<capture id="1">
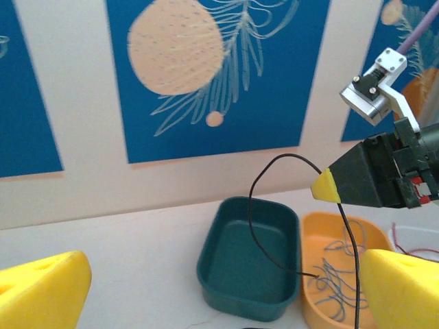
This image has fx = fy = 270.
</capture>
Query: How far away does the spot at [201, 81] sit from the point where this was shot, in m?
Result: 0.529m
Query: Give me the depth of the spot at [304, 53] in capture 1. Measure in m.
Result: 0.561m
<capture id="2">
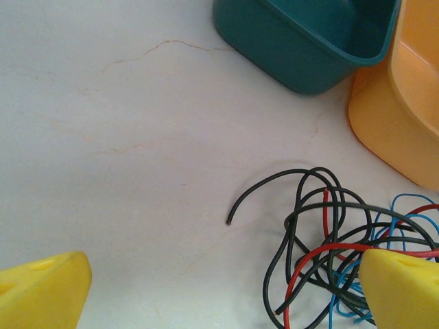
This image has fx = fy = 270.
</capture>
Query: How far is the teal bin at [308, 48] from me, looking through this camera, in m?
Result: 0.209m
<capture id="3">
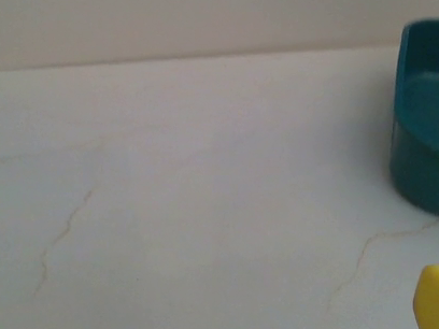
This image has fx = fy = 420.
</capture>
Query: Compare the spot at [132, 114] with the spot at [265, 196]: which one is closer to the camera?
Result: The spot at [265, 196]
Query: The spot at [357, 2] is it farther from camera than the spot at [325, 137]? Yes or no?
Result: Yes
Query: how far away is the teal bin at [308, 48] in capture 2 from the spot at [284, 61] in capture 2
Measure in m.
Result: 0.026m
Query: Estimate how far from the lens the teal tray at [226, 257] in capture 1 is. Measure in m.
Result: 0.529m
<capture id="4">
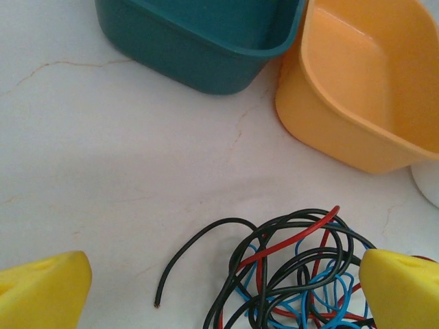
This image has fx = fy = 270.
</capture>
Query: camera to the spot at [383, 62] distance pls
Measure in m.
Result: 0.349m
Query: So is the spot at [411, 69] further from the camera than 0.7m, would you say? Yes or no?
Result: No
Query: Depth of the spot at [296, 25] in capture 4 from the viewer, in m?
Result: 0.210m
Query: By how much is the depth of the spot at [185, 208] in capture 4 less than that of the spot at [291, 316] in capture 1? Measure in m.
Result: 0.244m
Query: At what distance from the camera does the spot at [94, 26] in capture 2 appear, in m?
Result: 0.208m
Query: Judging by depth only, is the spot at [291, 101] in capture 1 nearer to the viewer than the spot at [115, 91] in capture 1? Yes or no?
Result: No
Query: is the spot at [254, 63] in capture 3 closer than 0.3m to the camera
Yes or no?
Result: No
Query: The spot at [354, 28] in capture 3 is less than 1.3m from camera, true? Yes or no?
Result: Yes
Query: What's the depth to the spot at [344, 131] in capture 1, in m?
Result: 0.704m
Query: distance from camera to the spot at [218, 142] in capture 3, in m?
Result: 0.383m
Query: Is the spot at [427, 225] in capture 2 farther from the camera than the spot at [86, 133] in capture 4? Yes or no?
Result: Yes
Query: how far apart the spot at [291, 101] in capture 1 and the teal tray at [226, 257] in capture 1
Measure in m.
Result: 0.367m
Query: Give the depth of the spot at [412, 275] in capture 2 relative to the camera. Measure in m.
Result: 0.071m
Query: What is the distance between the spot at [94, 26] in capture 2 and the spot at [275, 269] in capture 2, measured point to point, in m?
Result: 0.228m
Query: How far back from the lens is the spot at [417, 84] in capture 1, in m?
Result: 0.695m
